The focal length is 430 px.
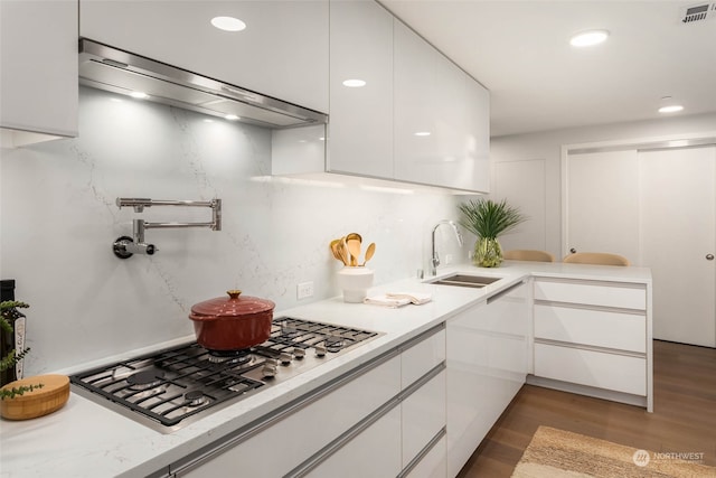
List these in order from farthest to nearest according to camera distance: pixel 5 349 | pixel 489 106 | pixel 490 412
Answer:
pixel 489 106 > pixel 490 412 > pixel 5 349

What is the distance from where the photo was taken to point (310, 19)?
1637mm

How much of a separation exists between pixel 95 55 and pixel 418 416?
1.65 metres

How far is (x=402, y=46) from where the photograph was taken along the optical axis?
7.44 ft

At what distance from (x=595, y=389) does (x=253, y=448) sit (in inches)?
125

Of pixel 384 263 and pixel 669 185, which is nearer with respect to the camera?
pixel 384 263

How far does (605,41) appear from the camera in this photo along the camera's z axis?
253 cm

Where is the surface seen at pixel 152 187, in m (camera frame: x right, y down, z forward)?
(-0.71, -0.18, 1.47)

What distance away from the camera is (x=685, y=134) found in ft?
14.9

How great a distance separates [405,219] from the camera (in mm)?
3049

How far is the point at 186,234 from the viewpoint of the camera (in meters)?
1.59

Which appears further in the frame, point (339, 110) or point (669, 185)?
point (669, 185)

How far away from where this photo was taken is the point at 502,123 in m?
4.74

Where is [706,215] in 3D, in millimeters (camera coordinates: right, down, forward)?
(3702, -250, 4523)

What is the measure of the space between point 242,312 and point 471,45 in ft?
7.04

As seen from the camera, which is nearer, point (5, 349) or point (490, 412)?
point (5, 349)

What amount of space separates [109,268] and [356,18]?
1.44 metres

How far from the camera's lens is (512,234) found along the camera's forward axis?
5.53 m

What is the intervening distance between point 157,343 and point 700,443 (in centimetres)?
315

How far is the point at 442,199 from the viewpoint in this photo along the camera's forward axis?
366cm

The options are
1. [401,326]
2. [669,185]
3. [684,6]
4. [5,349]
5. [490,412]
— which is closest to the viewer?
[5,349]

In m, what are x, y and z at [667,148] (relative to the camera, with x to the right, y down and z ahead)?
(3.38, -0.99, 4.66)

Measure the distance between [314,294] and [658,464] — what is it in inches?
85.1
